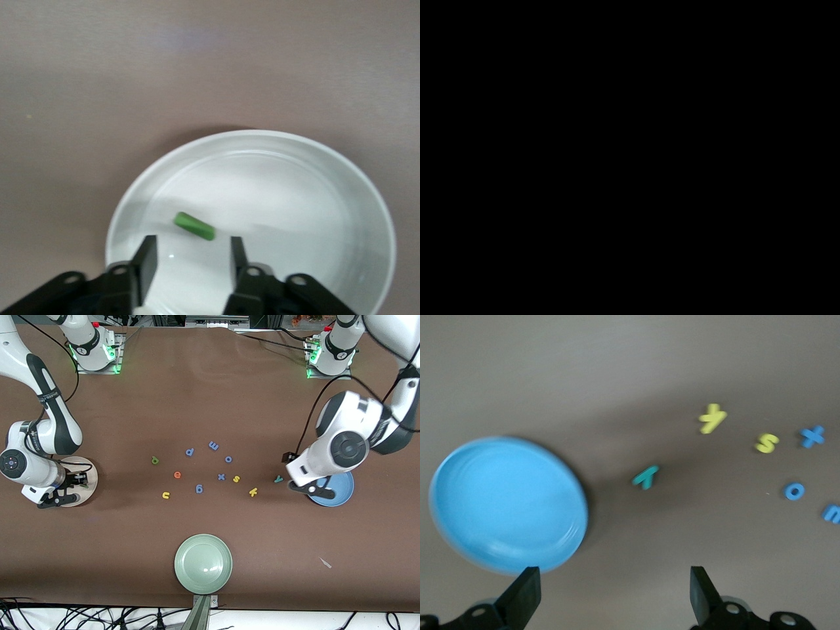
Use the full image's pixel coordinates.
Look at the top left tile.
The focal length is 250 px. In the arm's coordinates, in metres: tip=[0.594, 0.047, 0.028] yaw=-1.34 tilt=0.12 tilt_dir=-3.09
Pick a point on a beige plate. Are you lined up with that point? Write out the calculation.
Beige plate: pixel (295, 190)
Spot straight below the gripper: (197, 229)
Offset right in the image ≈ 0.072 m
Offset up in the image ≈ 0.030 m
Image right, in the arm's axes = (cos(yaw), sin(yaw)) = (cos(-1.34), sin(-1.34)) = (0.229, -0.973)
Image up, in the arm's axes = (-sin(yaw), cos(yaw)) = (0.973, 0.229)
Move = offset right · image right + offset up · image up = 0.072 · (0.229, -0.973) + 0.030 · (0.973, 0.229) = (0.046, -0.063) m
New position = tip + move = (0.594, 0.047) + (0.046, -0.063) = (0.640, -0.016) m
Length of the move = √(0.046² + (-0.063)²) = 0.078 m
Lined up (within 0.02 m)? 0.078 ≥ 0.02, so no
